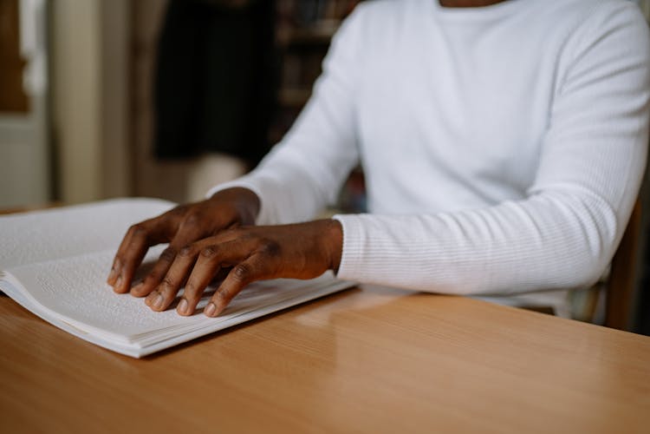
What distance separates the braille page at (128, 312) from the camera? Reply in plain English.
That's 707mm.
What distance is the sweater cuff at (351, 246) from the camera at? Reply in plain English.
Close to 787mm.
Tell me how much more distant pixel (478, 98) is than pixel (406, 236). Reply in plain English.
Roughly 282mm.
